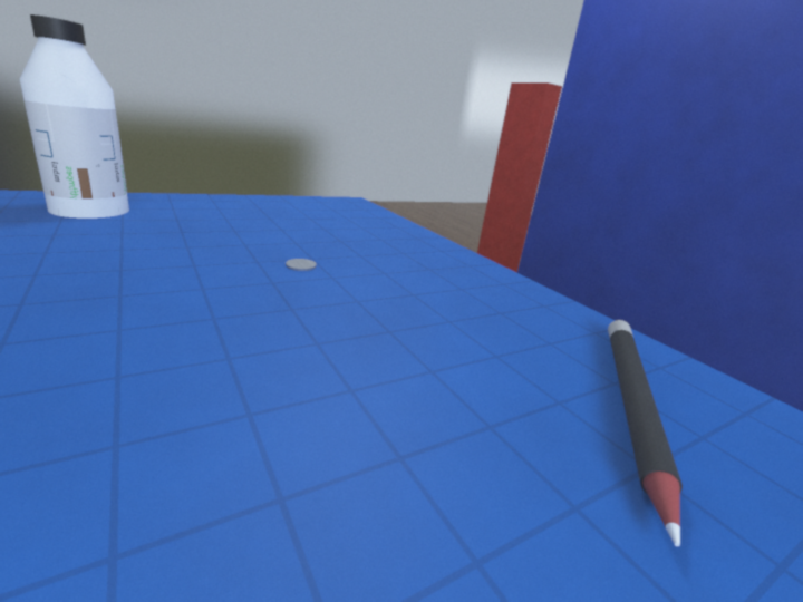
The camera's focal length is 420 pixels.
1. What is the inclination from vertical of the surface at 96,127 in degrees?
0
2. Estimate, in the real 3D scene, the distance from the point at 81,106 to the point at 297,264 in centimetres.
20.1
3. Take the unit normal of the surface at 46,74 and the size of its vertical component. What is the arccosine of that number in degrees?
61
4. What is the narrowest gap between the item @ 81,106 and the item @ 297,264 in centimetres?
17.3
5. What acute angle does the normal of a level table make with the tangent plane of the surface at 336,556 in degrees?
90
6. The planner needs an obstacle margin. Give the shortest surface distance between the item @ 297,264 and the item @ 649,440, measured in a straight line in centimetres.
19.0
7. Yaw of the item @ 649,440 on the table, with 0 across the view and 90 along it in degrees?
69
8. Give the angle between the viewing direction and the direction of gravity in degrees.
67
